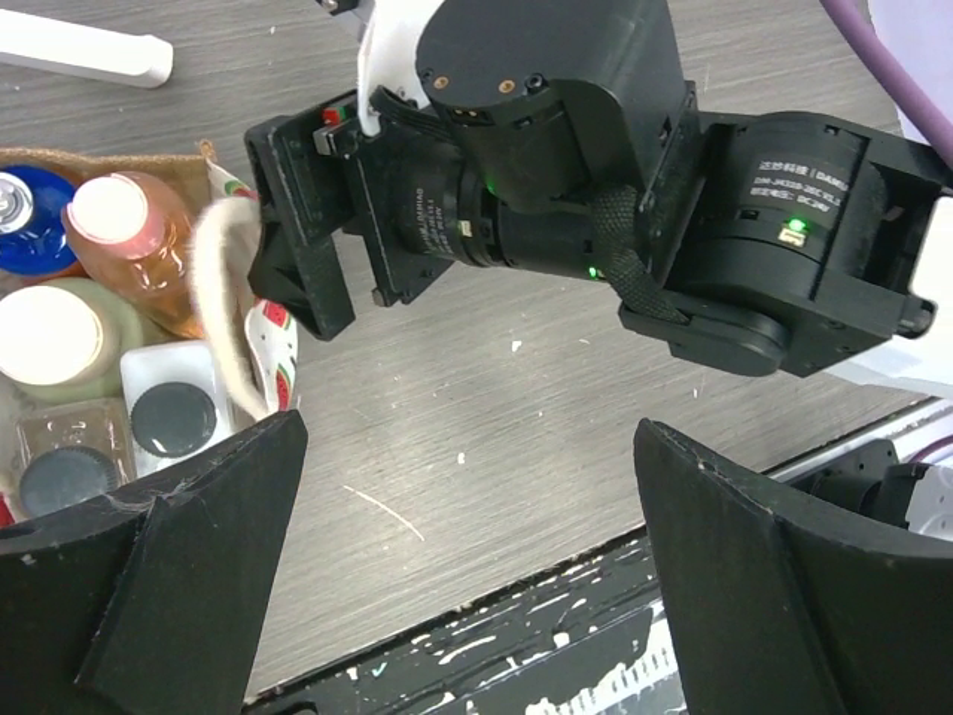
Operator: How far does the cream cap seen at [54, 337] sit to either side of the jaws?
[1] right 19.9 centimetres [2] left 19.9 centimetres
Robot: 2
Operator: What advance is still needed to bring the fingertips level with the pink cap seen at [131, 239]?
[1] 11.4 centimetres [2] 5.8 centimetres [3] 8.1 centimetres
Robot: 1
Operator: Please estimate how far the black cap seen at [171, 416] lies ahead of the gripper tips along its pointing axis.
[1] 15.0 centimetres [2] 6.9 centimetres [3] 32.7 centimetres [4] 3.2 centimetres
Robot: 2
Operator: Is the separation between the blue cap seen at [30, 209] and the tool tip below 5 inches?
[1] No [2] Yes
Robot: 1
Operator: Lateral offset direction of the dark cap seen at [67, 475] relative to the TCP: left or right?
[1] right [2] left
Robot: 2
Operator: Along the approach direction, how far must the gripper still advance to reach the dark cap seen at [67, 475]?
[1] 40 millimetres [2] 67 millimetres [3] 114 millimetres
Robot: 1
